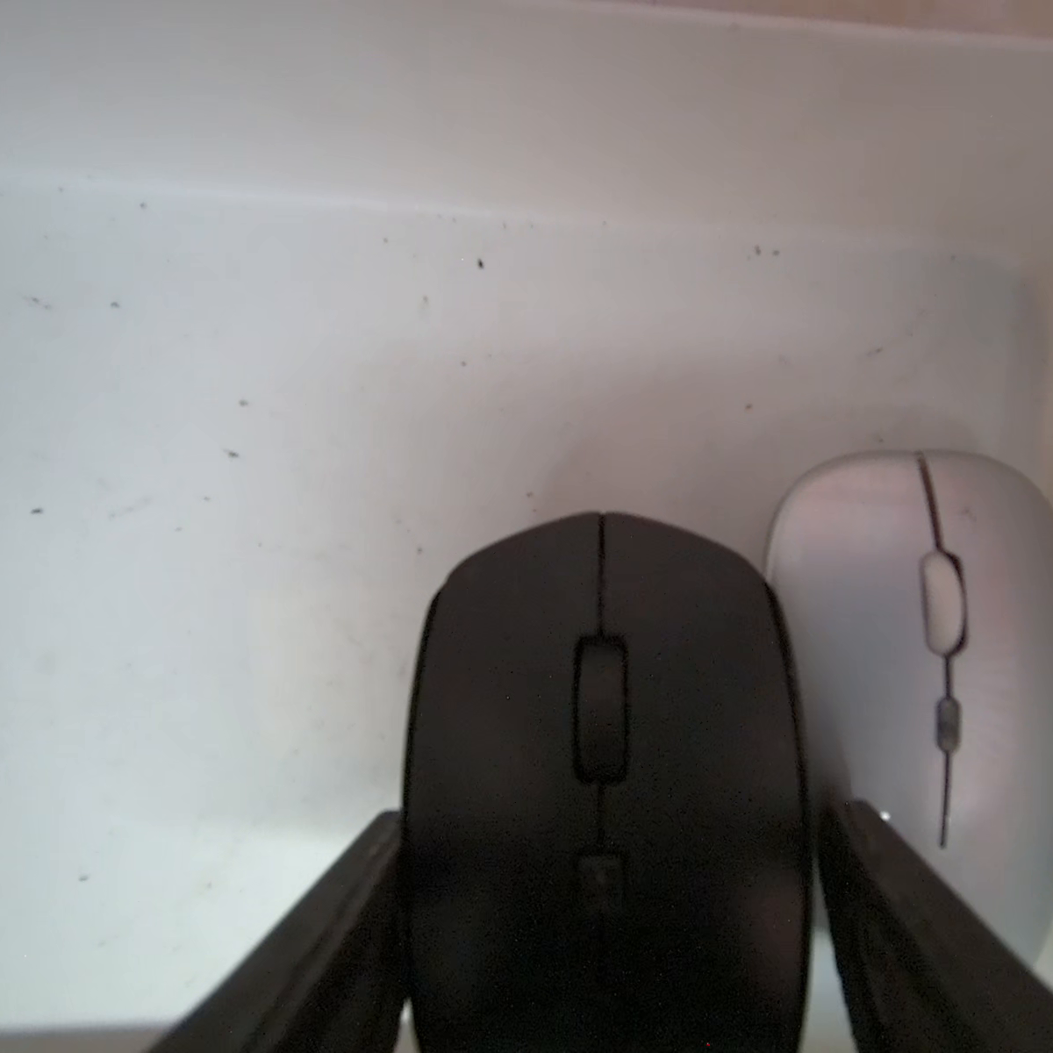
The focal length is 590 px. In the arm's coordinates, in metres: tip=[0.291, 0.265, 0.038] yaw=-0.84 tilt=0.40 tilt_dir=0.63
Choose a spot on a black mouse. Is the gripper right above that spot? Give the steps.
Black mouse: pixel (604, 729)
Spot straight below the gripper: (616, 857)
Gap right in the image ≈ -0.002 m
Gap up in the image ≈ 0.026 m
Image right, in the arm's axes = (cos(yaw), sin(yaw)) = (cos(-0.84), sin(-0.84)) = (0.667, -0.745)
Image up, in the arm's axes = (-sin(yaw), cos(yaw)) = (0.745, 0.667)
Move = gap right × image right + gap up × image up = -0.002 × (0.667, -0.745) + 0.026 × (0.745, 0.667) = (0.018, 0.019) m
New position = tip + move = (0.291, 0.265) + (0.018, 0.019) = (0.309, 0.284) m
Length of the move = √(0.018² + 0.019²) = 0.026 m
Lined up (within 0.02 m)? 0.026 ≥ 0.02, so no
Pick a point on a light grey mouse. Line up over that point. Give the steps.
Light grey mouse: pixel (928, 656)
Spot straight below the gripper: (616, 857)
Gap right in the image ≈ 0.051 m
Gap up in the image ≈ 0.030 m
Image right, in the arm's axes = (cos(yaw), sin(yaw)) = (cos(-0.84), sin(-0.84)) = (0.667, -0.745)
Image up, in the arm's axes = (-sin(yaw), cos(yaw)) = (0.745, 0.667)
Move = gap right × image right + gap up × image up = 0.051 × (0.667, -0.745) + 0.030 × (0.745, 0.667) = (0.056, -0.018) m
New position = tip + move = (0.291, 0.265) + (0.056, -0.018) = (0.347, 0.247) m
Length of the move = √(0.056² + (-0.018)²) = 0.059 m
Lined up already (within 0.02 m)? 0.059 ≥ 0.02, so no
